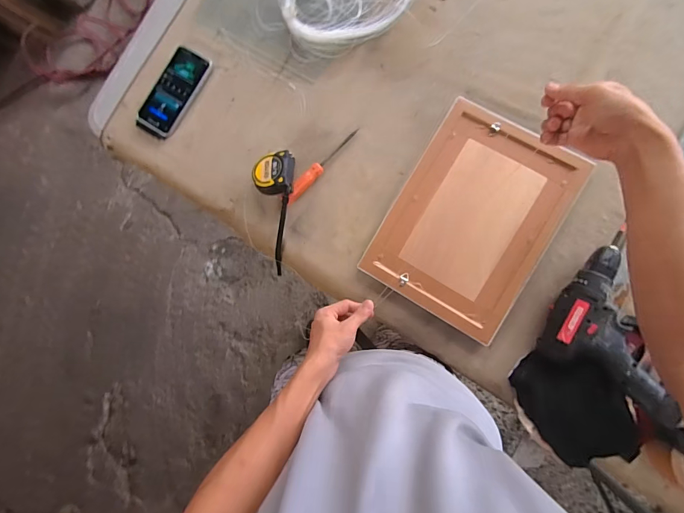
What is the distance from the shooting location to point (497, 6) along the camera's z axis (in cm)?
61.3

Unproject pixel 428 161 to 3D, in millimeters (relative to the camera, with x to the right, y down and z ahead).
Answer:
(139, -156, 594)

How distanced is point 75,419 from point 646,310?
203.7 centimetres

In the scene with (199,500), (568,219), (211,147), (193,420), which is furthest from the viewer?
(193,420)

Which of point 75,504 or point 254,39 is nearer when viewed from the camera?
point 254,39

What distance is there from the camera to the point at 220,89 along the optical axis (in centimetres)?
64.3

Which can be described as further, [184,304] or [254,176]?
[184,304]

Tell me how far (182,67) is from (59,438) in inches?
70.22

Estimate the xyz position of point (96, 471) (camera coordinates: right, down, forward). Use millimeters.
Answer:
(-1001, 874, 1456)

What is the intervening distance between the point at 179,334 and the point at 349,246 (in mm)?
1107

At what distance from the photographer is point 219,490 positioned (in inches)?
13.69

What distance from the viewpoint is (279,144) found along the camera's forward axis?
0.623 m

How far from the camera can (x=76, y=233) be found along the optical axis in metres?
1.503

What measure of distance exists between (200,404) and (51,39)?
5.239ft

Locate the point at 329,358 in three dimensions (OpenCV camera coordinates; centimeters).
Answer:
(-1.6, 12.9, 46.5)

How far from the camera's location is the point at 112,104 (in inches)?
25.50

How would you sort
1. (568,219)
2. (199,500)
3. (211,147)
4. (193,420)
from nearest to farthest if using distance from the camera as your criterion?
1. (199,500)
2. (568,219)
3. (211,147)
4. (193,420)

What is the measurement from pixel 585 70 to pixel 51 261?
1897 millimetres

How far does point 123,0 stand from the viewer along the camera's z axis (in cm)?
145.4

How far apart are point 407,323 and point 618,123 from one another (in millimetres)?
374

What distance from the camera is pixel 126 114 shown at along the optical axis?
25.34 inches

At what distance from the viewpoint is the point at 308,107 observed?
2.043 ft

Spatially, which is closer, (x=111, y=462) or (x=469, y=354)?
(x=469, y=354)
